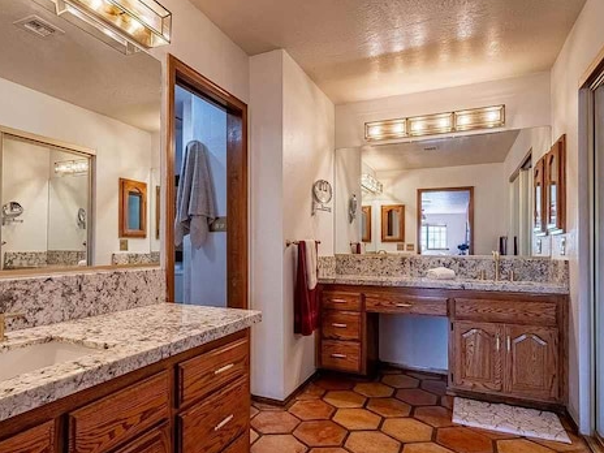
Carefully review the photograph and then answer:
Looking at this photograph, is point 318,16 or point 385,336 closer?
point 318,16

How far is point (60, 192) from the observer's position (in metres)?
1.47

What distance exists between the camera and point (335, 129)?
3.57 meters

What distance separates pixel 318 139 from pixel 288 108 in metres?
0.57

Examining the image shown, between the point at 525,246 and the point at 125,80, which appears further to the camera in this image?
the point at 525,246

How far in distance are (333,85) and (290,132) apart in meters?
0.74

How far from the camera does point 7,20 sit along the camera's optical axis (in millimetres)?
1302

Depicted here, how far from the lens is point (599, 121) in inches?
84.4

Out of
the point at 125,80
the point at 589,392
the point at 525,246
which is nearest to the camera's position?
the point at 125,80

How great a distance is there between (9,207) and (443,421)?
2487 mm

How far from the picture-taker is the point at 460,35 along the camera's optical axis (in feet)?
8.08

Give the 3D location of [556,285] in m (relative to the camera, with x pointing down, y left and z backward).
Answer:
(0.38, -1.61, -2.55)

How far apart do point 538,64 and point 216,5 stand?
7.27 ft

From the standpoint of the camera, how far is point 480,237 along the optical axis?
3108 millimetres

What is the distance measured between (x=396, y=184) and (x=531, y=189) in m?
0.98

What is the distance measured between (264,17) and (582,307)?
94.0 inches

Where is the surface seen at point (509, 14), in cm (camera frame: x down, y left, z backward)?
(-116, -114, -225)

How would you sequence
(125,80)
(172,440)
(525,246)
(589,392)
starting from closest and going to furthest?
1. (172,440)
2. (125,80)
3. (589,392)
4. (525,246)

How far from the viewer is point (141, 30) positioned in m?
1.65

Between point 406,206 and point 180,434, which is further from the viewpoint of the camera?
point 406,206

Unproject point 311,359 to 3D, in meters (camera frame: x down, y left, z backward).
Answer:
(1.02, -0.07, -2.98)

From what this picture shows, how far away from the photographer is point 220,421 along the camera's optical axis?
4.51 ft

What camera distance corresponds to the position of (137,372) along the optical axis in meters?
1.05
